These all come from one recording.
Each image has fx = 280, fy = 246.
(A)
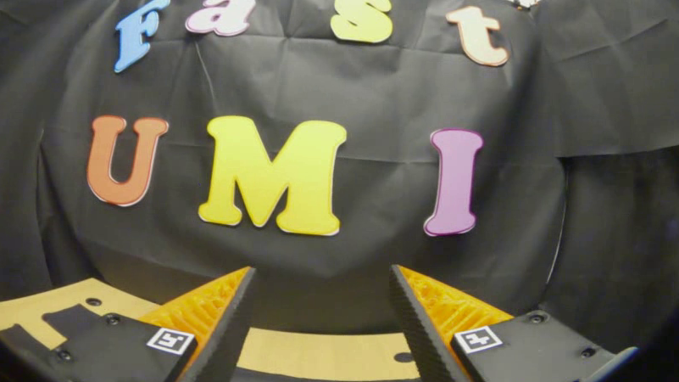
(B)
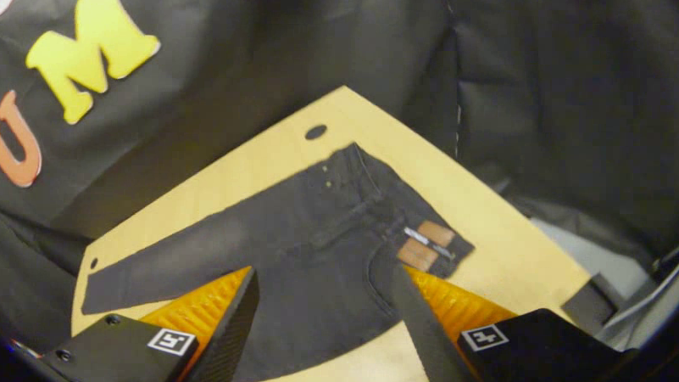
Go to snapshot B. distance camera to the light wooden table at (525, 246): 23.0 centimetres
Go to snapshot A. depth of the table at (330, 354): 56.3 centimetres
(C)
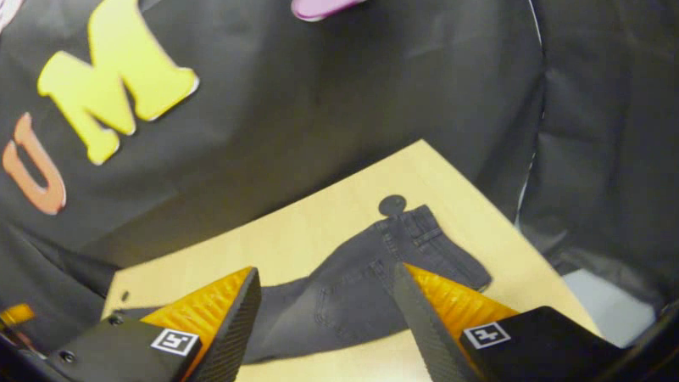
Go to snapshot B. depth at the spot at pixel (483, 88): 68.9 centimetres
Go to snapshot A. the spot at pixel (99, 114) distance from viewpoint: 58.6 centimetres
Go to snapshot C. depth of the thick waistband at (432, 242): 37.0 centimetres
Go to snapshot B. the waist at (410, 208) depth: 31.1 centimetres
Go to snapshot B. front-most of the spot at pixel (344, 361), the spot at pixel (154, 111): The spot at pixel (344, 361)
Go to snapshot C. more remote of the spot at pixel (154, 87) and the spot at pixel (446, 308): The spot at pixel (154, 87)
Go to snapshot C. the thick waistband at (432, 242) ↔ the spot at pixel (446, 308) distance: 28.5 centimetres
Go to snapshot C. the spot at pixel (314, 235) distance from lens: 52.1 centimetres
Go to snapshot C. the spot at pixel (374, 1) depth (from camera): 35.8 centimetres
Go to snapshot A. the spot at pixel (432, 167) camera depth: 63.3 centimetres
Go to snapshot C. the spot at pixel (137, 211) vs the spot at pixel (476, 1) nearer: The spot at pixel (476, 1)
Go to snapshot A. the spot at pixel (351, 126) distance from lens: 63.8 centimetres
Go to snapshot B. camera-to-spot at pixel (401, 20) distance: 55.7 centimetres
